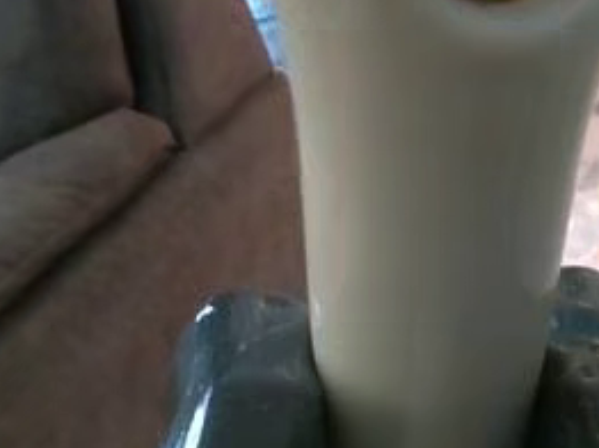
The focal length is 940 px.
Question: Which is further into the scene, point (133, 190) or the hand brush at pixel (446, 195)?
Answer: point (133, 190)

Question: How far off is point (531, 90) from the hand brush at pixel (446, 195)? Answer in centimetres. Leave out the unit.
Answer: 0.9

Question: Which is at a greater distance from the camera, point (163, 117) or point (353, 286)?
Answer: point (163, 117)

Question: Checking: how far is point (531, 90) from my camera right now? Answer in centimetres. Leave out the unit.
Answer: 6.2

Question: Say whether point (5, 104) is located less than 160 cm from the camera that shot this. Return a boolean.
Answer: True

